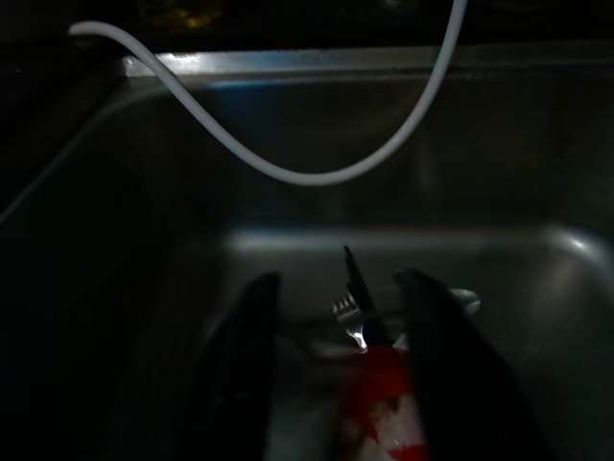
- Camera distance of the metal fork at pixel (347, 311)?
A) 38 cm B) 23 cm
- A
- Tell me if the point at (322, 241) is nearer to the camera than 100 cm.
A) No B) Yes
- B
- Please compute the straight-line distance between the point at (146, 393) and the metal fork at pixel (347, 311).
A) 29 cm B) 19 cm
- B
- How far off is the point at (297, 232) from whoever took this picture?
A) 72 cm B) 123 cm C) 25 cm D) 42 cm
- D
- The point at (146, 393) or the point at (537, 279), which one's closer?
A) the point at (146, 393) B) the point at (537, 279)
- A
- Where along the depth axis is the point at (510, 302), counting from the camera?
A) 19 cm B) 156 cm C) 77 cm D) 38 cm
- D
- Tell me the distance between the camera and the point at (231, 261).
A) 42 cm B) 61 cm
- A
